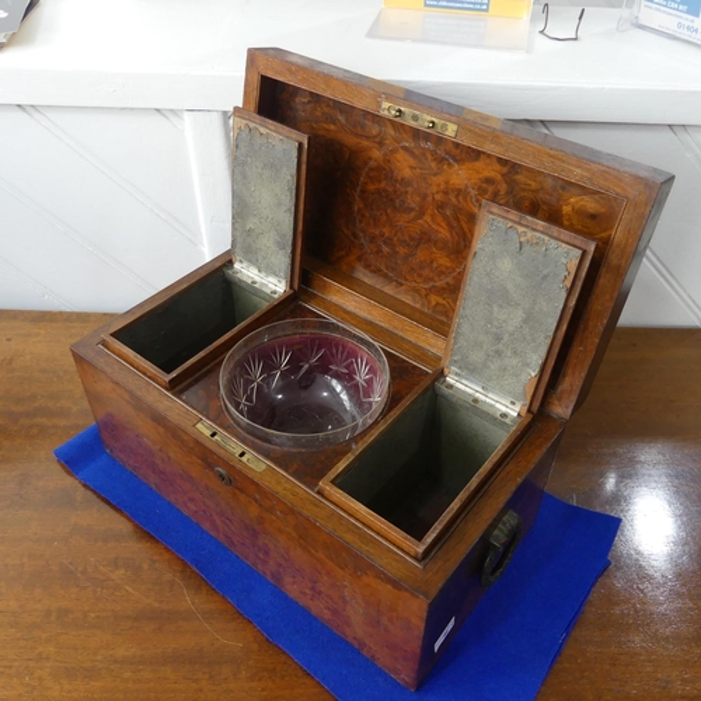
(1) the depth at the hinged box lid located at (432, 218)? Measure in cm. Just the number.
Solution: 75.8
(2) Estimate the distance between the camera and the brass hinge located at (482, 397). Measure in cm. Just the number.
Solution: 72.9
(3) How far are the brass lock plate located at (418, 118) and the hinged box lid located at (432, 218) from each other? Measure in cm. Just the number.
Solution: 7.7
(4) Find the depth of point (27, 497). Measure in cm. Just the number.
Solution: 80.4
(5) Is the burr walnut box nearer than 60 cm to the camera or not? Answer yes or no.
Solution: no
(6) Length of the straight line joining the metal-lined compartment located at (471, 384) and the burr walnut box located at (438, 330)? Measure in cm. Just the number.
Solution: 5.8
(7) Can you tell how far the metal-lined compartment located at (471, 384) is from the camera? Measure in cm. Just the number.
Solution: 73.4
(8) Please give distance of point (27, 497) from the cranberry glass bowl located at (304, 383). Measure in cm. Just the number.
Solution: 21.9
